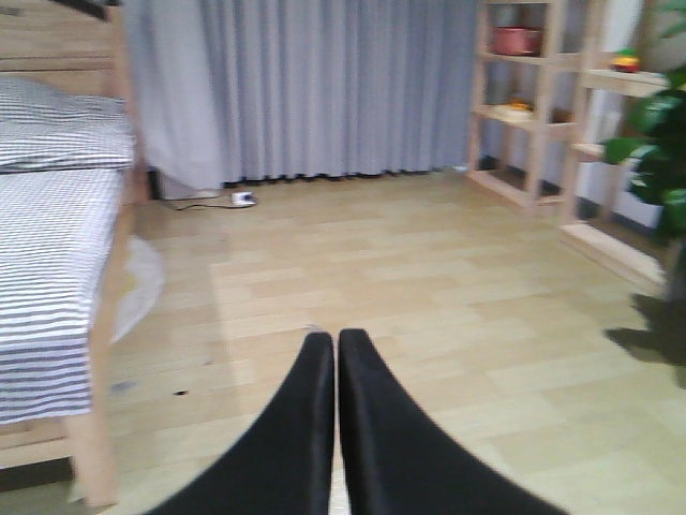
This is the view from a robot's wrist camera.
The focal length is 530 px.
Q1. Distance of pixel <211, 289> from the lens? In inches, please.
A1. 82.9 inches.

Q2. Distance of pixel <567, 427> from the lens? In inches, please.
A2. 49.8 inches.

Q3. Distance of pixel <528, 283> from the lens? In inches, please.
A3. 75.2 inches.

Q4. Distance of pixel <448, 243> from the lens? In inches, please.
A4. 101.1 inches.

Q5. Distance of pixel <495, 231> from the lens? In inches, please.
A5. 107.3 inches.

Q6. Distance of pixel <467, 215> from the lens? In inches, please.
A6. 115.7 inches.

